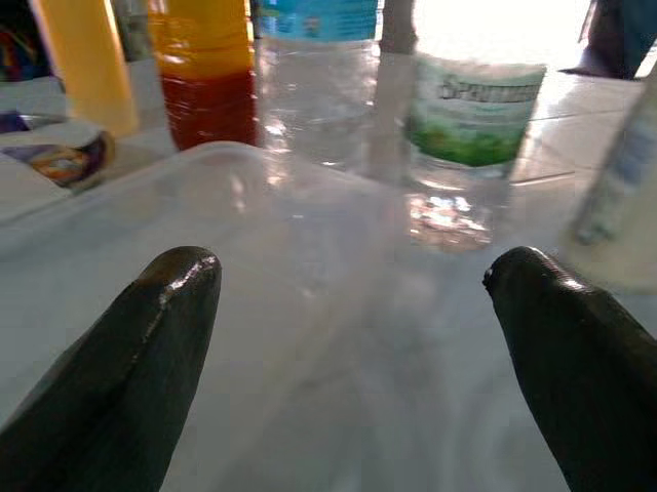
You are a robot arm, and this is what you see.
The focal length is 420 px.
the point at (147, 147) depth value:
30.3 centimetres
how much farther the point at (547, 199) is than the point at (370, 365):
11.1 centimetres
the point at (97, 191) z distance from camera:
22.5 centimetres
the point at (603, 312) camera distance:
6.9 centimetres
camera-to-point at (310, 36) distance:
20.0 centimetres
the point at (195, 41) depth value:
24.9 centimetres
